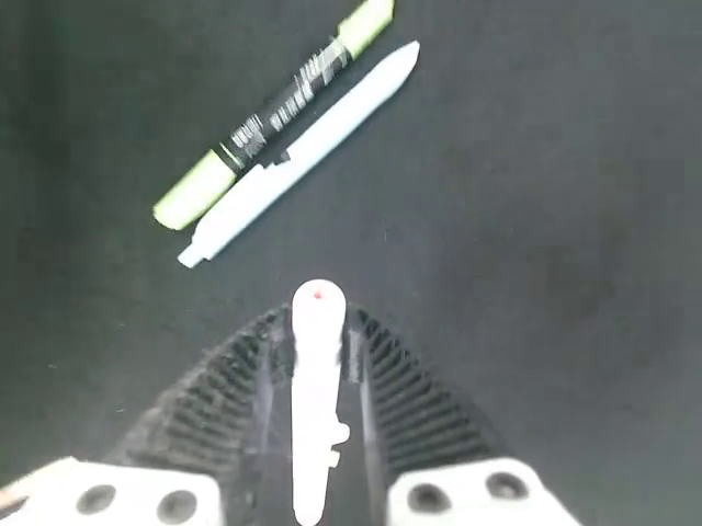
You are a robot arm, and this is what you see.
- Along the viewing direction, how far away is the point at (665, 270)? In cm, please.
= 27.0
- How much extra distance from the camera does the pale pen at (303, 155) have compared with the point at (407, 461)? In cm, please.
= 14.5
- Which is further into the scene, the highlighter at (273, 109) or the point at (658, 230)?
= point at (658, 230)
- Give me the depth of the point at (305, 269). In cm, please.
= 24.9
- Estimate the camera's range to the point at (576, 298). In cm, please.
= 26.9
- Compute the depth of the point at (534, 433) in camera coordinates. In cm, please.
= 28.6
